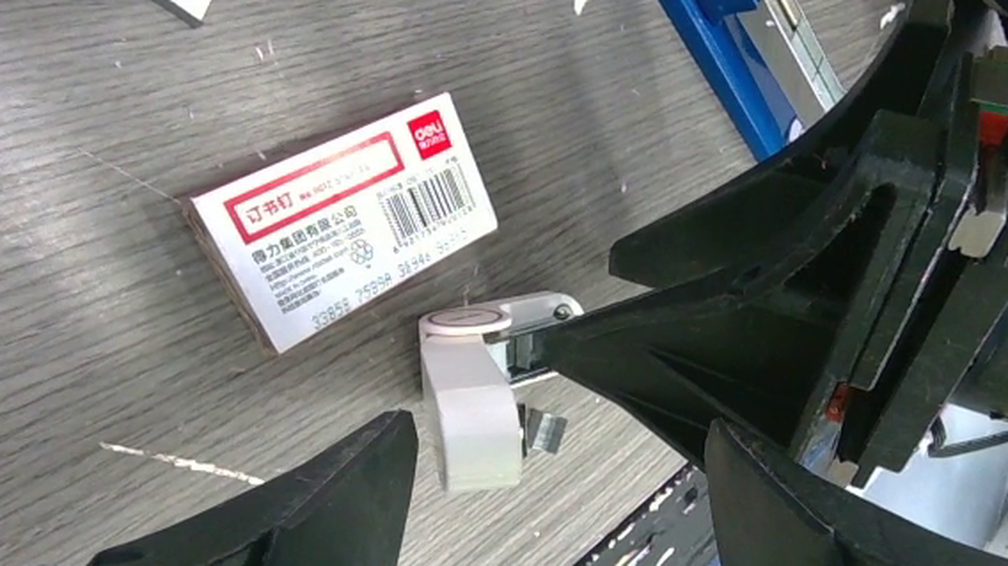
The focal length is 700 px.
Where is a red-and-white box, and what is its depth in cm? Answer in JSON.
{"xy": [313, 235], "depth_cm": 15.7}
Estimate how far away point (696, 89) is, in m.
0.268
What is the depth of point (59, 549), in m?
0.147
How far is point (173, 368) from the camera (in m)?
0.157
